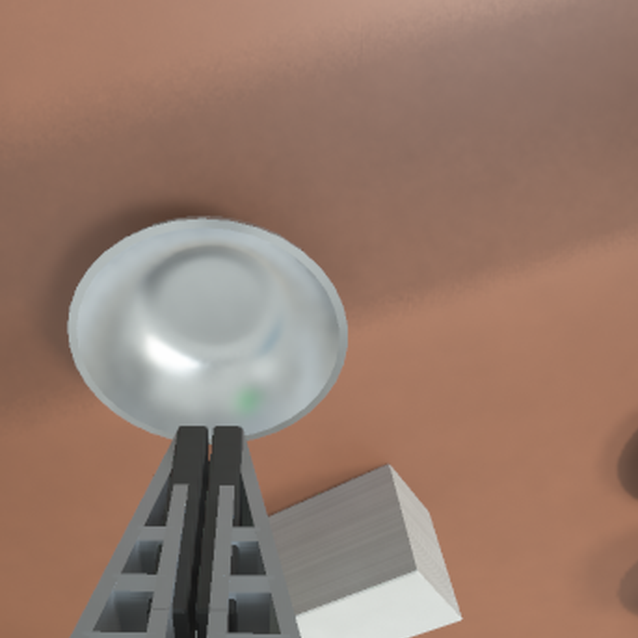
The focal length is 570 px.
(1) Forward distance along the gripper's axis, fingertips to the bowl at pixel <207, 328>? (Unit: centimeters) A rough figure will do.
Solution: 10 centimeters in the pointing direction.
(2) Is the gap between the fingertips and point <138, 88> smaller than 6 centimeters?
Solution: no
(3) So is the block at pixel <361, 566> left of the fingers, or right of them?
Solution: Going by the photo, right.
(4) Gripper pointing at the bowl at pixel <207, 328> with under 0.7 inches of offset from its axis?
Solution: no
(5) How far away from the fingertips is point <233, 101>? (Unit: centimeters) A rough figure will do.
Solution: Something like 11 centimeters.
